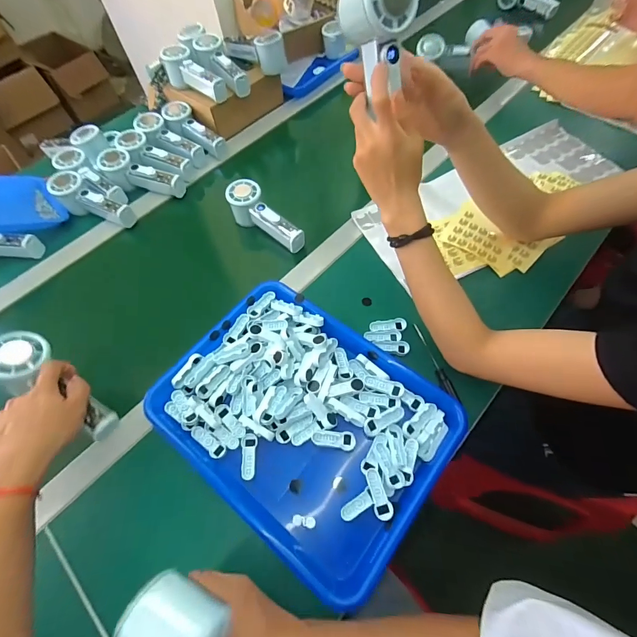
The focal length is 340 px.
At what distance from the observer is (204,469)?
1.272 ft

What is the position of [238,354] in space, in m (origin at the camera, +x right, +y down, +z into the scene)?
(-0.103, 0.047, 0.446)

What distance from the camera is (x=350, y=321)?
65.1 cm

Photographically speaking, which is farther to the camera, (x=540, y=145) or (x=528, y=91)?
(x=528, y=91)

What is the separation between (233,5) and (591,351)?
101.4cm

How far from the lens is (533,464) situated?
24.13 inches

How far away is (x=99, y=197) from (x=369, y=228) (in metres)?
0.48

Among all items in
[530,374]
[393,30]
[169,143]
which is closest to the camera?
[393,30]

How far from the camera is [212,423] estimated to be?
1.387 feet

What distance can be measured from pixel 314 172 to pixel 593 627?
901 millimetres

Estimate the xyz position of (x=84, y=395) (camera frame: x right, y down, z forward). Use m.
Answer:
(-0.247, 0.082, 0.365)

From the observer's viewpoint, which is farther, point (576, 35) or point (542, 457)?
point (576, 35)

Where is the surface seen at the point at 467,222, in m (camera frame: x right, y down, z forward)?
(0.243, -0.156, 0.562)

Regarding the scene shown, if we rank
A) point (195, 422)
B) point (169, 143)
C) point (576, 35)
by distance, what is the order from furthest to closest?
1. point (576, 35)
2. point (169, 143)
3. point (195, 422)

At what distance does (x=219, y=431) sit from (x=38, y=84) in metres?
2.38

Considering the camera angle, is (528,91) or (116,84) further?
(116,84)

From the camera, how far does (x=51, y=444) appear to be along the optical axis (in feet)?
1.04

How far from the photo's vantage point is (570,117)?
695 millimetres

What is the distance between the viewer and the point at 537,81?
2.299 feet

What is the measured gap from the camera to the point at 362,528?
37.0 cm

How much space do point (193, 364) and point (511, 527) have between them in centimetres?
89.1

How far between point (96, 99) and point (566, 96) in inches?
94.57

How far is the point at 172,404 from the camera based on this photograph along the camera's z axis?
0.45 m
